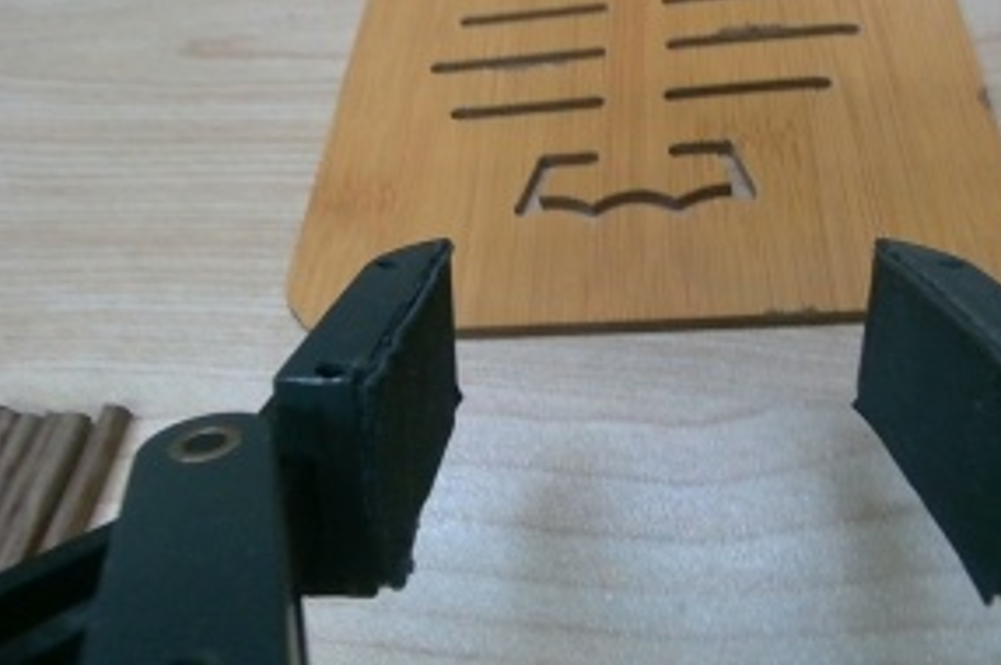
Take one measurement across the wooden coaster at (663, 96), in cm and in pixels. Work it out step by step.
Actual span ≈ 14.1 cm
Edges: (331, 142), (973, 61)
Span in the image = √((973 − 331)² + (142 − 61)²) = 647 px
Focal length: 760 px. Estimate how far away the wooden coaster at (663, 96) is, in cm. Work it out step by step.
Depth = focal length × actual span / span in the image = 760 × 14.1 / 647 = 16.6 cm
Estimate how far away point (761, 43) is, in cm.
16.9
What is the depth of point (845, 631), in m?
0.108
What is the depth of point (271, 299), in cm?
15.5
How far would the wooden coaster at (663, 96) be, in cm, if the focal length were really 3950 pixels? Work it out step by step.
Depth = focal length × actual span / span in the image = 3950 × 14.1 / 647 = 86.1 cm
